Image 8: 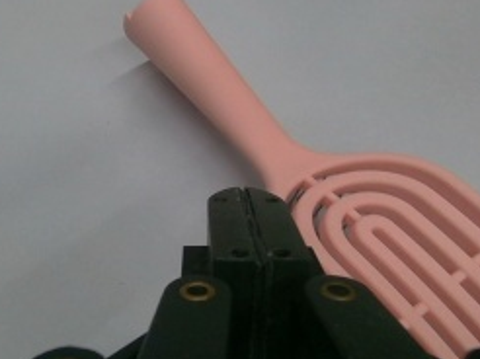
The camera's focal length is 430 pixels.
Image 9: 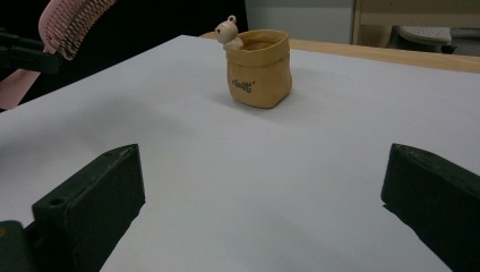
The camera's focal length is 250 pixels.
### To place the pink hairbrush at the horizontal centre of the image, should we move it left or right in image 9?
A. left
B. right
B.

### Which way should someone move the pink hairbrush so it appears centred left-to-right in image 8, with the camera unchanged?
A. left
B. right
A.

